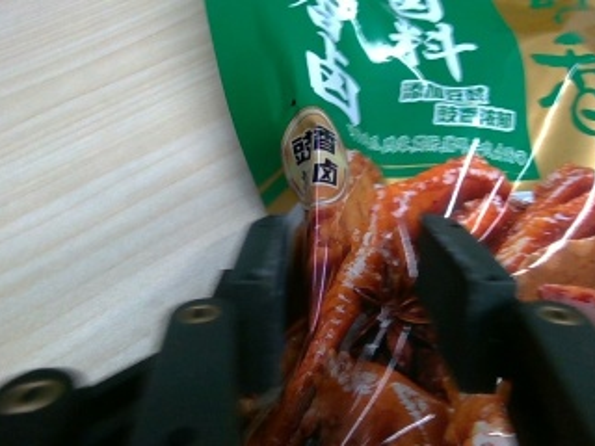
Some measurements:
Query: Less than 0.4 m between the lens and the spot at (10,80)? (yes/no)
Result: yes
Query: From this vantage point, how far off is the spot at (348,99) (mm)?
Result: 117
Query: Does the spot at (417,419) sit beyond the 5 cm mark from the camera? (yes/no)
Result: yes
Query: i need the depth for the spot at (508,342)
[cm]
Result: 6.5
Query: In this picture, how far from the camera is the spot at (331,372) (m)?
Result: 0.091
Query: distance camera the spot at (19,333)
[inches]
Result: 4.4
